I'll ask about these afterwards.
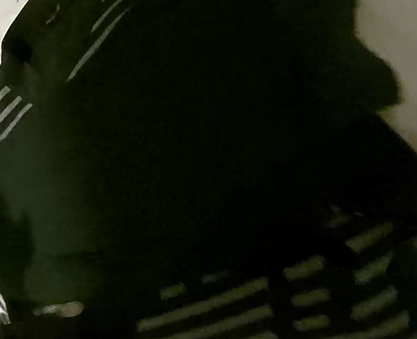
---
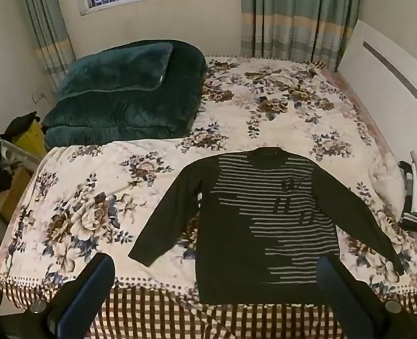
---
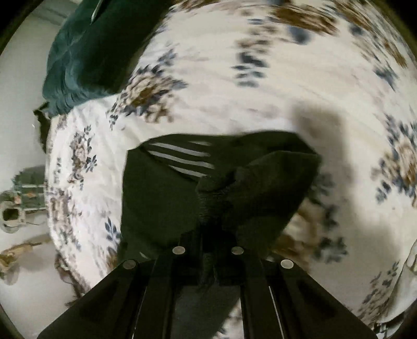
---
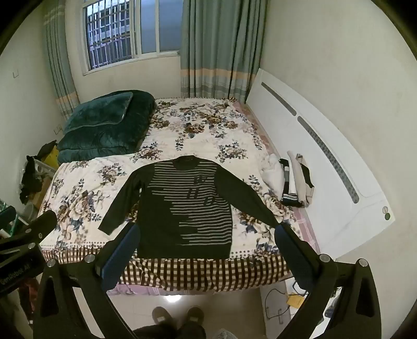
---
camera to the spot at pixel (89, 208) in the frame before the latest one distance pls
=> Approx. 14.8 inches.
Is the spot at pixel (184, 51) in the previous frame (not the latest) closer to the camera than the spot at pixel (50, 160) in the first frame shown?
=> Nope.
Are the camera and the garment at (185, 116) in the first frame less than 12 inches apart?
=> Yep.
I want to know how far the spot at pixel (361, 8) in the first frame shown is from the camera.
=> Approx. 5.4 inches.
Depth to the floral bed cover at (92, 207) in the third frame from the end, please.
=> Approx. 35.3 inches.
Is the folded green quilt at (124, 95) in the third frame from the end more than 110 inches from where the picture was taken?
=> Nope.
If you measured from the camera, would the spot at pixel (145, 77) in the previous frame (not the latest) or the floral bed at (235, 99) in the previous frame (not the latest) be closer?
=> The floral bed at (235, 99) in the previous frame (not the latest).
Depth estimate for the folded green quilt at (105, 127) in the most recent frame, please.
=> Approx. 40.4 inches.
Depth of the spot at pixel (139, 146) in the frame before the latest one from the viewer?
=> Approx. 12.0 inches.
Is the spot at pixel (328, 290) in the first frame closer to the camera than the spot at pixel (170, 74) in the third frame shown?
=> Yep.
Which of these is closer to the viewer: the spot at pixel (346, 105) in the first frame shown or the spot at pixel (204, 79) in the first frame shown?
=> The spot at pixel (346, 105) in the first frame shown.
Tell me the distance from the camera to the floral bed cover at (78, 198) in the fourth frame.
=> Approx. 30.8 inches.
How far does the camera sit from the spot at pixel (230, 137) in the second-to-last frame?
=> Approx. 9.7 inches.
